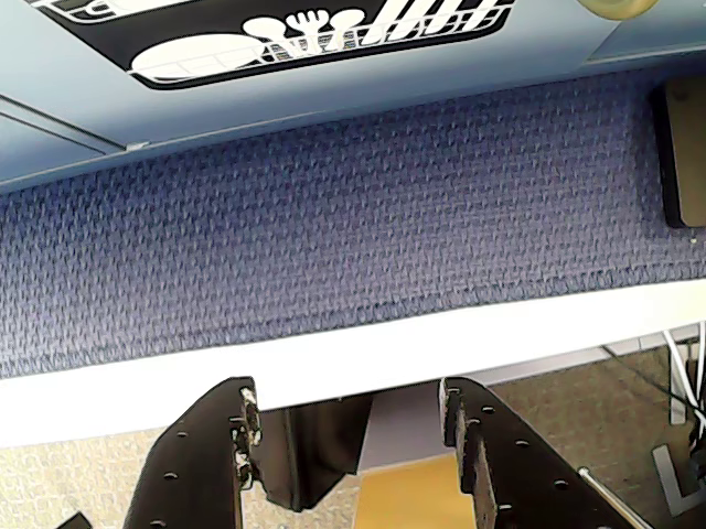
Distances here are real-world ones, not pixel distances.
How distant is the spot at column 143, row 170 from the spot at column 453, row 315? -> 0.125 metres.
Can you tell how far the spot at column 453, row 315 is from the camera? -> 0.265 metres.
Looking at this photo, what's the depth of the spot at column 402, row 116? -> 0.258 metres.
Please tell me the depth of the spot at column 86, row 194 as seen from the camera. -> 0.260 metres.
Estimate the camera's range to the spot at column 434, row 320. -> 0.265 metres.
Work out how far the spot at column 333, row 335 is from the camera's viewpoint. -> 0.266 metres.
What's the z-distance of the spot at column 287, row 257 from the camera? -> 0.262 metres.
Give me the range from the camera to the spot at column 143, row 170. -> 0.259 metres.
